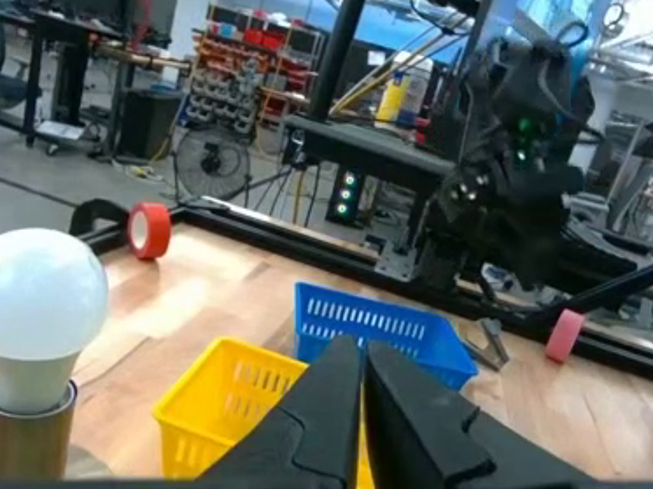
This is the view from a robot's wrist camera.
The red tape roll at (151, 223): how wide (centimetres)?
5.3 centimetres.

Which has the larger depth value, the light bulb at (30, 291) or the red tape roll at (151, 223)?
The red tape roll.

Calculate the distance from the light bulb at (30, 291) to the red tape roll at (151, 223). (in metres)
0.443 metres.

